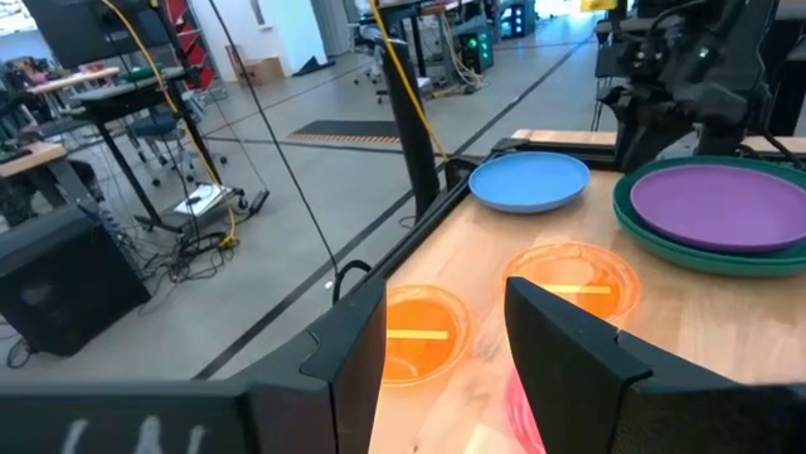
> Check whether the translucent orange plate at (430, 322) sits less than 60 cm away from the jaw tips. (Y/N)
Y.
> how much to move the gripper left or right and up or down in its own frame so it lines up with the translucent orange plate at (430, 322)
Right 1.7 cm, down 21.6 cm.
